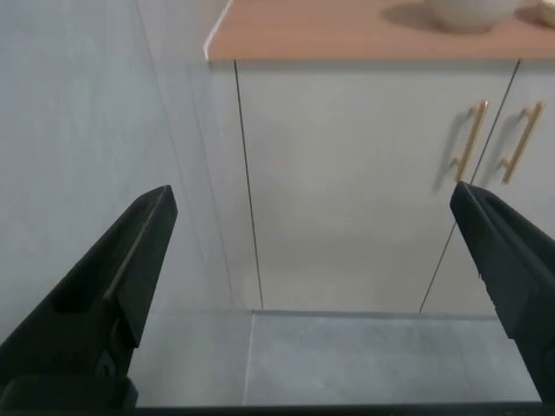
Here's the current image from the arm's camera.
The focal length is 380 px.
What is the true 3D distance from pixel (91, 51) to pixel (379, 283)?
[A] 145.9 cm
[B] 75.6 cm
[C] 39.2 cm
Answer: B
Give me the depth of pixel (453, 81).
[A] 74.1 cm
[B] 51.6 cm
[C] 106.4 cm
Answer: B
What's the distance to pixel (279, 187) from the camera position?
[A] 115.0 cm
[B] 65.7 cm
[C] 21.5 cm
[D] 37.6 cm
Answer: B
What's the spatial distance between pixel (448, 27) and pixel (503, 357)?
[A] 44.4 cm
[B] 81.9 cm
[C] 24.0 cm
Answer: B
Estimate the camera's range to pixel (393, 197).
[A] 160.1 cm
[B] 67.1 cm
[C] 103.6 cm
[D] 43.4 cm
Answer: B
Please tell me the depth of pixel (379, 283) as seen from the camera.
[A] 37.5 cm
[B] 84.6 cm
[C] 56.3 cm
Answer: B
